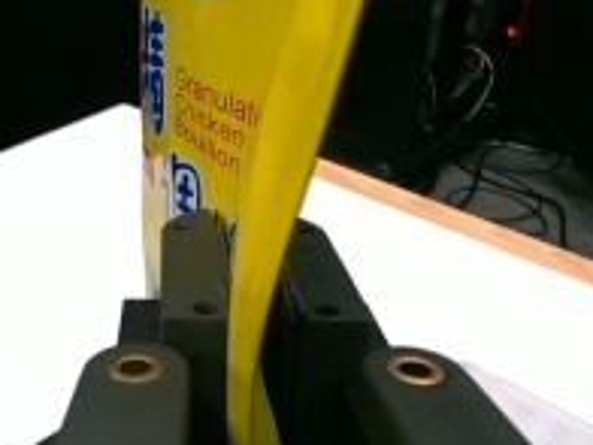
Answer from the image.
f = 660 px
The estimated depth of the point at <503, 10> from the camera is 200 centimeters.
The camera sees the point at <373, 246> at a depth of 49 centimeters.
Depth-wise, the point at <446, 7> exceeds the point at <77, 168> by 119 centimeters.
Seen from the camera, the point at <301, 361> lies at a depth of 8 centimeters.
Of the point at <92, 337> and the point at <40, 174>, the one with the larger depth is the point at <40, 174>.
